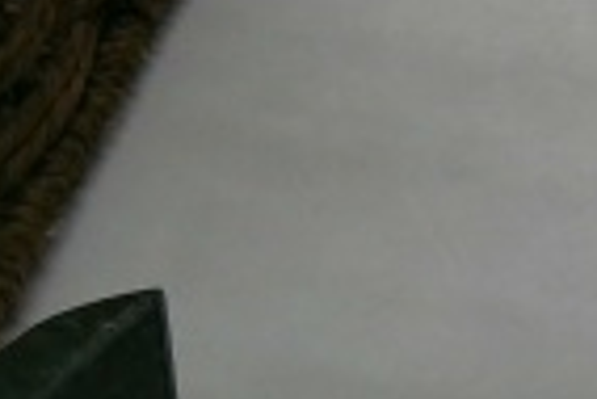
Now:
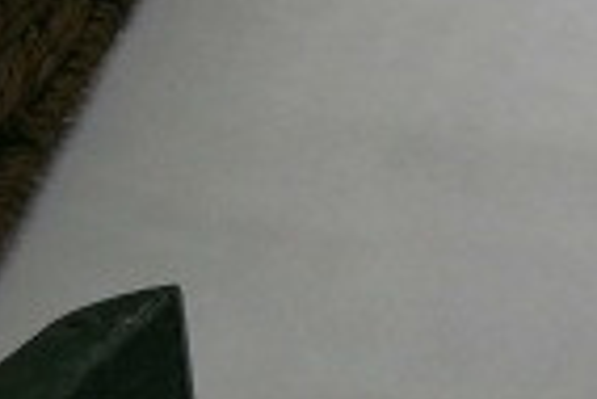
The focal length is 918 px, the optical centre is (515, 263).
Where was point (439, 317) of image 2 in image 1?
[578, 226]
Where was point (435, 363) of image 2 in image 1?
[575, 275]
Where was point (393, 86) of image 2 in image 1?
out of view
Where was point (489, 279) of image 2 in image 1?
out of view
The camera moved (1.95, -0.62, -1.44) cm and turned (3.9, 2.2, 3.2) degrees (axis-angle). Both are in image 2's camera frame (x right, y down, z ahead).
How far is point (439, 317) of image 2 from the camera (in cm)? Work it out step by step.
Same point in image 1: (578, 226)
Lens distortion: small
With the camera's turn undone = (578, 226) rotated by (-3.9, -2.2, -3.2) degrees = (542, 286)
Disparity in x = 542 − 439 = 103 px
Pixels from centre = 542 − 515 = 27 px
Depth = (focal length × move right − pixels from centre × move ahead) / disparity = (918 × 1.95 − 27 × (-1.44)) / 103 = (1790.1 − (-38.88)) / 103 = 1828.98 / 103 = 17.8 cm
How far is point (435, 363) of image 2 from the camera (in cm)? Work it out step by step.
Same point in image 1: (575, 275)
Lens distortion: small
With the camera's turn undone = (575, 275) rotated by (-3.9, -2.2, -3.2) degrees = (542, 335)
Disparity in x = 542 − 435 = 107 px
Pixels from centre = 542 − 515 = 27 px
Depth = (focal length × move right − pixels from centre × move ahead) / disparity = (918 × 1.95 − 27 × (-1.44)) / 107 = (1790.1 − (-38.88)) / 107 = 1828.98 / 107 = 17.1 cm
